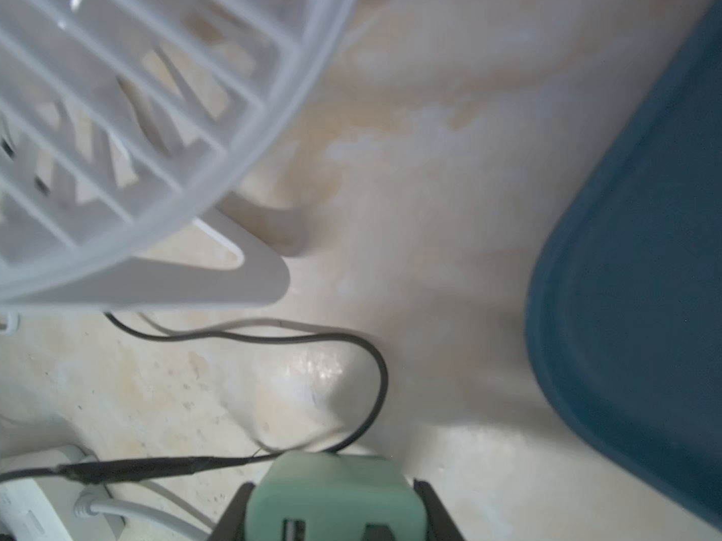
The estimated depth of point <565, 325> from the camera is 3.2 inches.
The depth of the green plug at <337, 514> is 2.7 inches.
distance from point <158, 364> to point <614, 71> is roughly 7.0 inches
